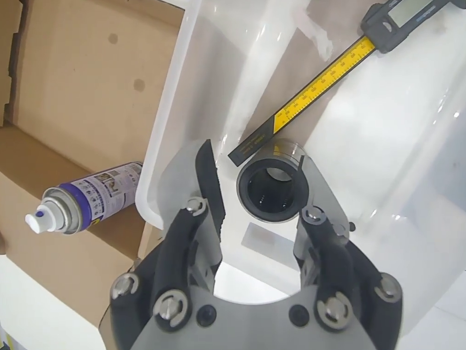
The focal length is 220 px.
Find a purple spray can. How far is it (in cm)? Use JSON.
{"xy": [86, 198], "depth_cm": 17.8}
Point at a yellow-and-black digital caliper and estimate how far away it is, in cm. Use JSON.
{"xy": [377, 35], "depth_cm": 16.3}
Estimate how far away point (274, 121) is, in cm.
20.3
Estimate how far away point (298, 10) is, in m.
0.186
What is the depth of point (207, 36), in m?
0.132
